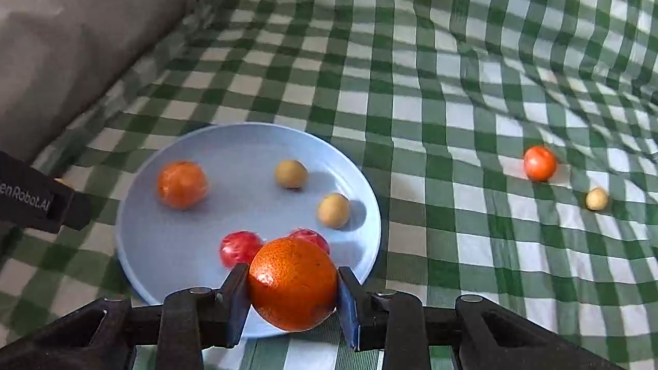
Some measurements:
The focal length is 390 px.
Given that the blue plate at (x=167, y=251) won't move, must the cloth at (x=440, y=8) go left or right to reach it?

left

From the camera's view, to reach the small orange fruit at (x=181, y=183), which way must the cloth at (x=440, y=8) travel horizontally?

left

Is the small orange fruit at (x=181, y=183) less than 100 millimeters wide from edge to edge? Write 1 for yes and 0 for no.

1

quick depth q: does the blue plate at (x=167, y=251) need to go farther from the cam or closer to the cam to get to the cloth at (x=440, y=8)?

farther

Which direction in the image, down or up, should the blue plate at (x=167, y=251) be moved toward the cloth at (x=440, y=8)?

up

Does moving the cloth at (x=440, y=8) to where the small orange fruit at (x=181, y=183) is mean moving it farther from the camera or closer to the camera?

closer

